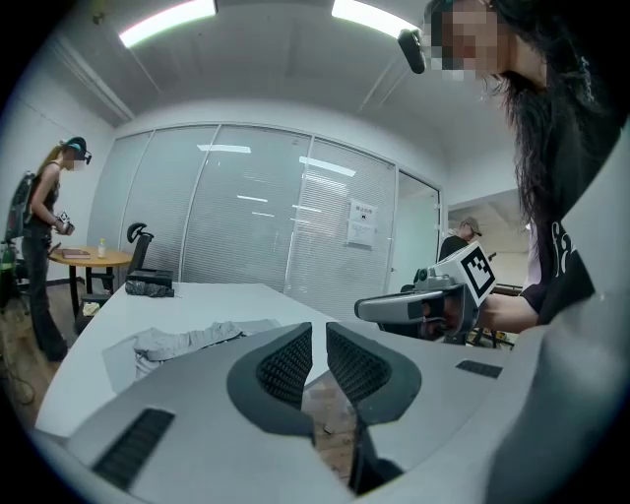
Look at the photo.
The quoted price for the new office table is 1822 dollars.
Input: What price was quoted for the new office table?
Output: The quoted price was 1822 dollars.
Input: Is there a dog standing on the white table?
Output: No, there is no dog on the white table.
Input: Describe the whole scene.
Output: A gripper with dark, textured jaws reaches over a white table where a crumpled grey cloth lies. A person with long dark hair stands close by on the right, and other people are further back in the room. Behind the table are glass partition panels, with a round wooden table on the left and bright lights on the ceiling.
Input: Let me know the depth of the point at pixel 188,339. (Unit: cm) Leave out the unit.
Output: 32.9
Input: How far is the point at pixel 188,339 from pixel 184,254? (Unit: cm) Leave out the unit.
Output: 125.1
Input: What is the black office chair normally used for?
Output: Sitting at a desk or table.
